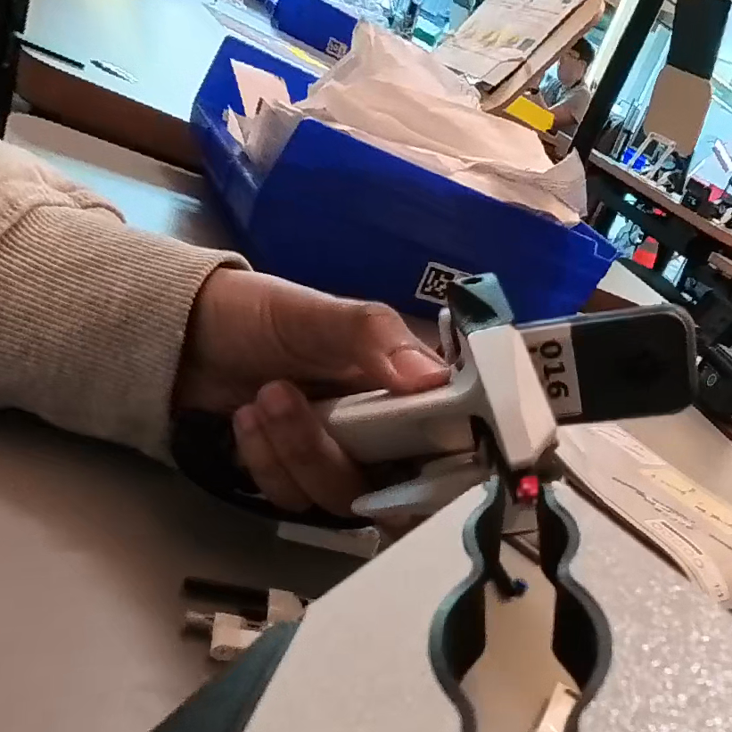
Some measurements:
How far is the blue bin near <390, 221> to point <244, 298>?
281 mm
Is the blue bin near <390, 221> located more distant from the camera compared to point <390, 727>? Return a boolean.
True
i need the depth for point <151, 307>
285 mm
what is distance between point <540, 256> and point <161, 245>
365 mm
